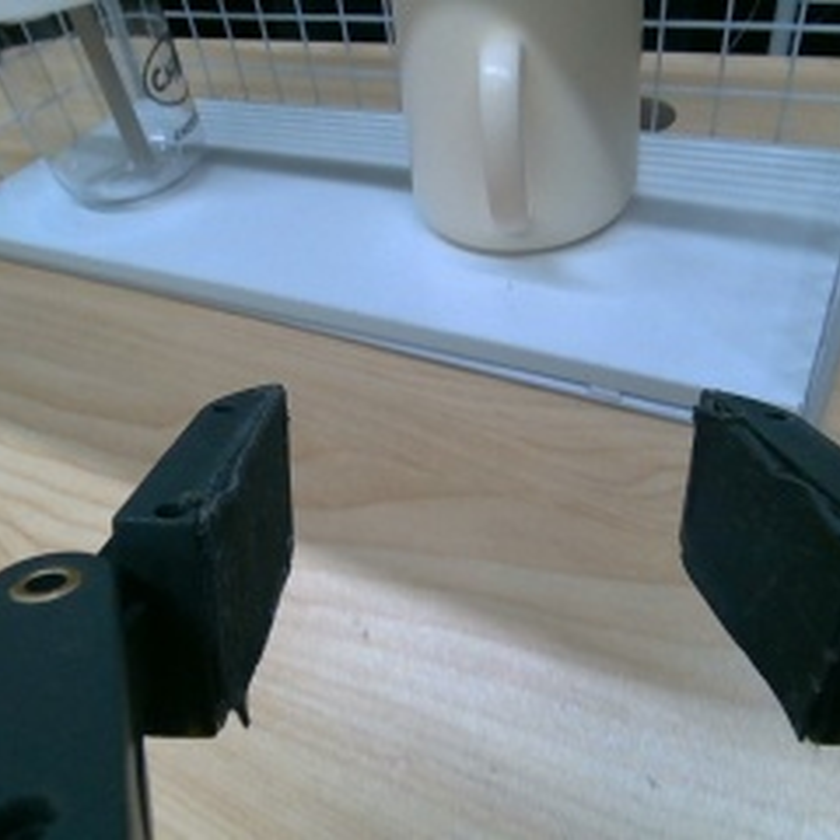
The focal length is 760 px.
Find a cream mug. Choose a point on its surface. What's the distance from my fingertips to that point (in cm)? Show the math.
Where the fingertips would meet: pixel (485, 464), depth ~ 11.2 cm
Cream mug: pixel (523, 113), depth ~ 23.1 cm
Ahead = object depth - fingertip depth = 23.1 - 11.2 = 11.9 cm
Right of the fingertips ~ 2.1 cm
Down from the fingertips ~ -10.0 cm
Total distance = sqrt(ahead**2 + right**2 + down**2) = sqrt(11.9**2 + 2.1**2 + (-10.0)**2) = 15.7 cm
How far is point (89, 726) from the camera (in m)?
0.053
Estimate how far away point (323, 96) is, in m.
0.441
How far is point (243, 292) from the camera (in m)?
0.287
